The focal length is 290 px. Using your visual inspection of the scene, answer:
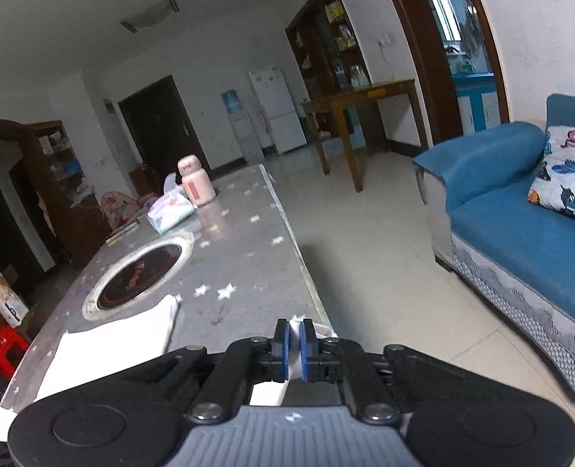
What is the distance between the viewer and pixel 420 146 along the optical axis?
7.748 ft

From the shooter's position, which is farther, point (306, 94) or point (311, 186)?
point (306, 94)

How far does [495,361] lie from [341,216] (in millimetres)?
1444

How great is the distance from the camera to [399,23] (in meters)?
1.724

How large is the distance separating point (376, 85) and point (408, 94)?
0.993ft

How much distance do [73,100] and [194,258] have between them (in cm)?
444.3

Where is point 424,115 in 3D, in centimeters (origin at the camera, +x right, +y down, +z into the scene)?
(111.2, -98.9, 208.1)

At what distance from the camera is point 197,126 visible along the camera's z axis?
4.494 m

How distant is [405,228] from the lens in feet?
5.252

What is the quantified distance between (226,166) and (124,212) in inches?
73.29

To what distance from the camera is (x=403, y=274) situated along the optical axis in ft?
4.155

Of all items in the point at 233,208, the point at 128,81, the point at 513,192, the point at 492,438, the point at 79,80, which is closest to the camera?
the point at 492,438

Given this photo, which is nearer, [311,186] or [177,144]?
[311,186]

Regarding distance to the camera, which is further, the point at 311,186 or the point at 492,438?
the point at 311,186

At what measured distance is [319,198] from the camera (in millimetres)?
2449

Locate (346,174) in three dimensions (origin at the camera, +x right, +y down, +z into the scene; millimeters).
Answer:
(566, -571, 2742)

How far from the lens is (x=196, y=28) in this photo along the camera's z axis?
3.797 metres

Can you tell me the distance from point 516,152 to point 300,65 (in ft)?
14.041

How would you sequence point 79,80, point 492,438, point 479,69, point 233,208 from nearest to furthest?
1. point 492,438
2. point 233,208
3. point 479,69
4. point 79,80

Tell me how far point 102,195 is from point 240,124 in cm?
244.2

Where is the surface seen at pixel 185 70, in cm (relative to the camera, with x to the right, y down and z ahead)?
(-166.9, -271.9, 407.2)

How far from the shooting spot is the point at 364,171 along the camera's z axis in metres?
2.670

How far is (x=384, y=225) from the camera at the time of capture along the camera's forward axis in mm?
1713
